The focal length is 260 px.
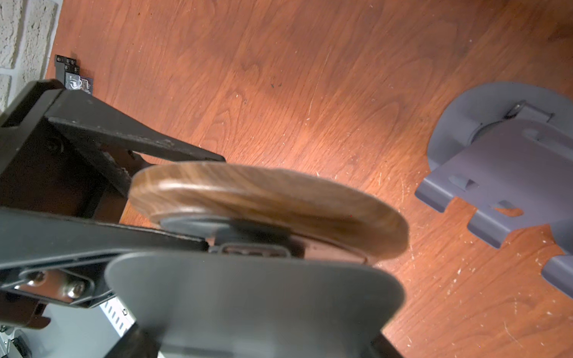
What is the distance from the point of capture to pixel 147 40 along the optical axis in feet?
1.025

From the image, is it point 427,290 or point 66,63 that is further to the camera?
point 66,63

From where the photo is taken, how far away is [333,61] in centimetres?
24.1

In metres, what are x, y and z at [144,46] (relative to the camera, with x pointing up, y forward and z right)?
(0.162, 0.316, -0.186)

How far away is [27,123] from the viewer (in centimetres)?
10.0

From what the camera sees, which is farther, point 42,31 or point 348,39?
point 42,31

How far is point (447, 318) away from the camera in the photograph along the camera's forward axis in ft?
0.775

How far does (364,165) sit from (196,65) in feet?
0.703

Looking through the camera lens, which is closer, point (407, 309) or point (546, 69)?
point (546, 69)

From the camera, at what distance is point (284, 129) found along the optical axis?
0.264 m

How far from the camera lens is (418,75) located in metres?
0.221

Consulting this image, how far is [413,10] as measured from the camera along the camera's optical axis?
0.713 ft

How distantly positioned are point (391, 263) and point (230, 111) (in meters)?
0.212

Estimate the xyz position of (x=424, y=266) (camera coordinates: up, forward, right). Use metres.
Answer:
(-0.070, 0.237, 0.115)

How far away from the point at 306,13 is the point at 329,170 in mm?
138

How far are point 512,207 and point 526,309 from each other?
0.305 feet

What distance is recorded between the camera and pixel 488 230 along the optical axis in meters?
0.191
